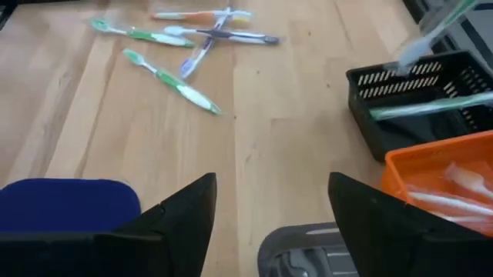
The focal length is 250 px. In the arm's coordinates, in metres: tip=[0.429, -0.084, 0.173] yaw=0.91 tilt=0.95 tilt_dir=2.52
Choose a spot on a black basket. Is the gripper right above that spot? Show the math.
Black basket: pixel (447, 75)
Where the gripper would land: (268, 231)
Offset right in the image ≈ 0.237 m
Offset up in the image ≈ 0.197 m
Image right, in the arm's axes = (cos(yaw), sin(yaw)) = (cos(0.91), sin(0.91)) = (0.614, 0.790)
Image up, in the arm's axes = (-sin(yaw), cos(yaw)) = (-0.790, 0.614)
Move = offset right × image right + offset up × image up = 0.237 × (0.614, 0.790) + 0.197 × (-0.790, 0.614) = (-0.010, 0.308) m
Target = tip + move = (0.429, -0.084) + (-0.010, 0.308) = (0.419, 0.224) m
Length of the move = √((-0.010)² + 0.308²) = 0.308 m
Lined up (within 0.02 m)? 0.308 ≥ 0.02, so no
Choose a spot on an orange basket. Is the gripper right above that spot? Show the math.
Orange basket: pixel (418, 164)
Where the gripper would land: (268, 231)
Offset right in the image ≈ 0.159 m
Offset up in the image ≈ 0.076 m
Image right, in the arm's axes = (cos(yaw), sin(yaw)) = (cos(0.91), sin(0.91)) = (0.614, 0.790)
Image up, in the arm's axes = (-sin(yaw), cos(yaw)) = (-0.790, 0.614)
Move = offset right × image right + offset up × image up = 0.159 × (0.614, 0.790) + 0.076 × (-0.790, 0.614) = (0.038, 0.172) m
Target = tip + move = (0.429, -0.084) + (0.038, 0.172) = (0.467, 0.088) m
Length of the move = √(0.038² + 0.172²) = 0.176 m
Lined up (within 0.02 m)? 0.176 ≥ 0.02, so no
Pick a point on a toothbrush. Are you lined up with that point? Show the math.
Toothbrush: pixel (166, 78)
Where the gripper would land: (268, 231)
Offset right in the image ≈ -0.137 m
Offset up in the image ≈ 0.232 m
Image right, in the arm's axes = (cos(yaw), sin(yaw)) = (cos(0.91), sin(0.91)) = (0.614, 0.790)
Image up, in the arm's axes = (-sin(yaw), cos(yaw)) = (-0.790, 0.614)
Move = offset right × image right + offset up × image up = -0.137 × (0.614, 0.790) + 0.232 × (-0.790, 0.614) = (-0.267, 0.034) m
Target = tip + move = (0.429, -0.084) + (-0.267, 0.034) = (0.162, -0.050) m
Length of the move = √((-0.267)² + 0.034²) = 0.269 m
Lined up (within 0.02 m)? 0.269 ≥ 0.02, so no
